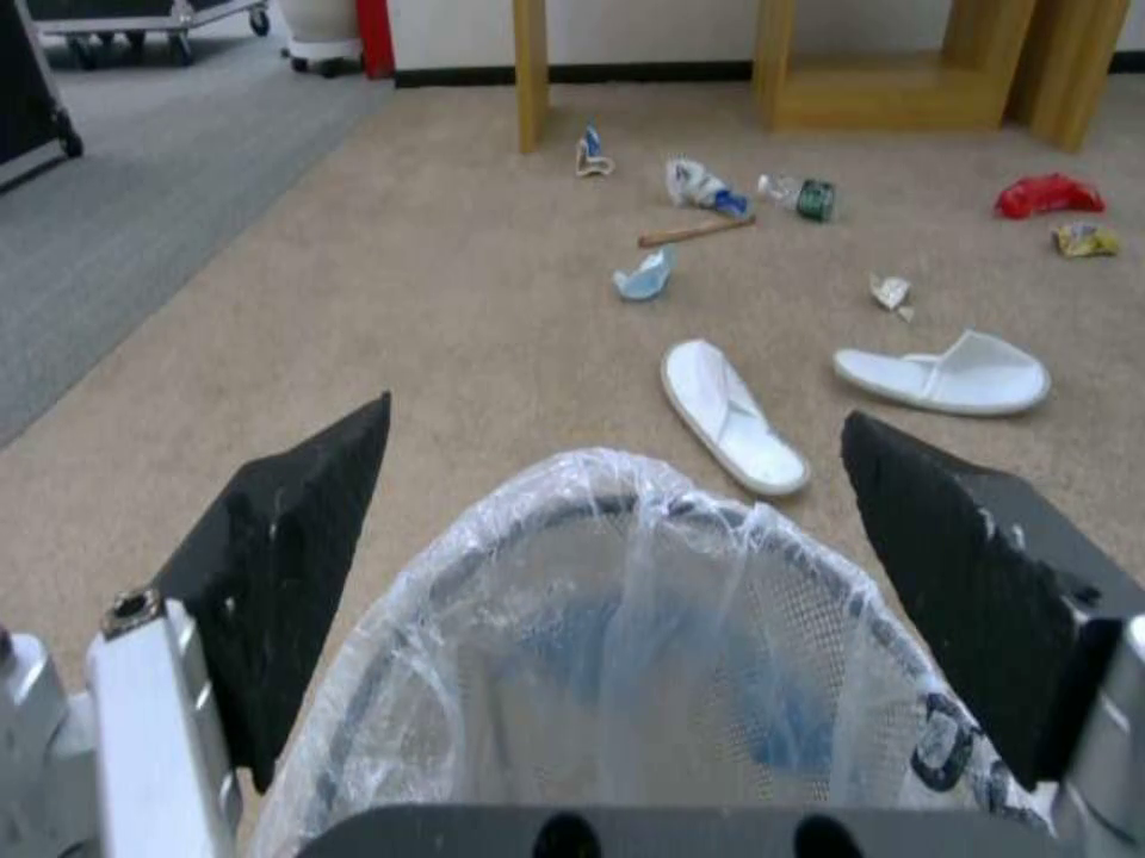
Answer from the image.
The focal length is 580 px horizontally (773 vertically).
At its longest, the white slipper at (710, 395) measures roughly 9.4 in.
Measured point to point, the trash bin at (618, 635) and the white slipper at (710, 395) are 19.4 in apart.
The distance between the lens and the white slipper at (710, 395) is 29.7 in.
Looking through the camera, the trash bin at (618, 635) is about 11.8 in away.
